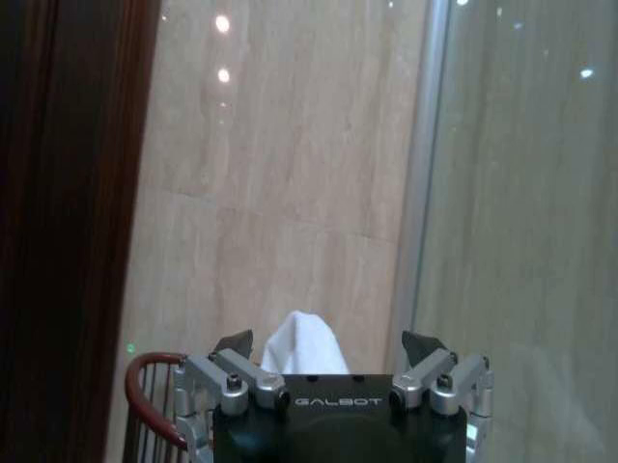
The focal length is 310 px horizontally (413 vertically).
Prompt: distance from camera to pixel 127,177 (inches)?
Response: approx. 19.6 in

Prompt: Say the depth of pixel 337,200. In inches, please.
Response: approx. 24.6 in

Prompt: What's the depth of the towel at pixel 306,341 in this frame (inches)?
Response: approx. 18.4 in

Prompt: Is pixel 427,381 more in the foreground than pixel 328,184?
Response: yep

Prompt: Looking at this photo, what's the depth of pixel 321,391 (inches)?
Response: approx. 5.4 in

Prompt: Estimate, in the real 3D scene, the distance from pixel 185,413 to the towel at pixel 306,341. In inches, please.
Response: approx. 12.9 in

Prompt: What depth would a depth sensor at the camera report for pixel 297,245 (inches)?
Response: approx. 23.8 in

